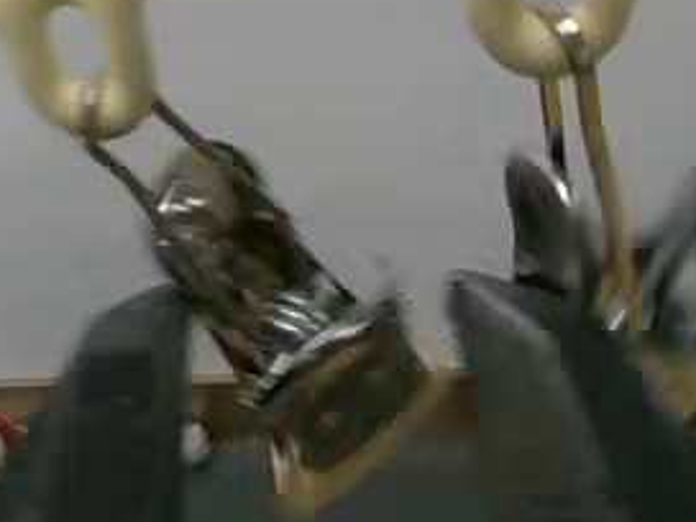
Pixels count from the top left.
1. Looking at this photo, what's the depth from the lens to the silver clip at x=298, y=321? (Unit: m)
Roughly 0.12 meters
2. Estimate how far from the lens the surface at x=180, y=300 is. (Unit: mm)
Roughly 101 millimeters
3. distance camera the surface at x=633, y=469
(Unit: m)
Roughly 0.07 meters
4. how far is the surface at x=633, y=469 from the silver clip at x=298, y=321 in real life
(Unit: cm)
Roughly 5 centimeters
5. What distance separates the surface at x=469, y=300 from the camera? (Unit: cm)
Roughly 10 centimeters
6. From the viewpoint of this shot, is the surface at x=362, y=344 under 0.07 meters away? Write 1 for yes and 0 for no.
0
